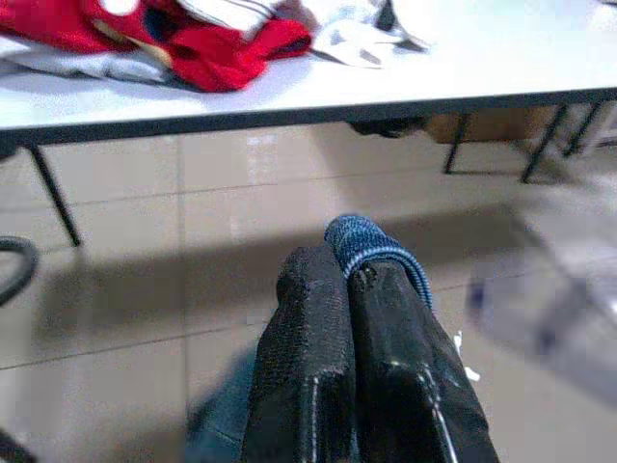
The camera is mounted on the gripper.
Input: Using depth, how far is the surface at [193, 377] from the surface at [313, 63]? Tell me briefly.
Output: Approximately 67.9 centimeters.
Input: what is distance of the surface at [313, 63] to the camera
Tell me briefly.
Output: Depth: 36.1 centimeters.
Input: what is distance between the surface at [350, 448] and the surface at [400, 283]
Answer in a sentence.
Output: It comes to 2.9 centimeters.
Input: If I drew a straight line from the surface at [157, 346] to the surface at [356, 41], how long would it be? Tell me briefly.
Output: Best guess: 73.4 centimeters.
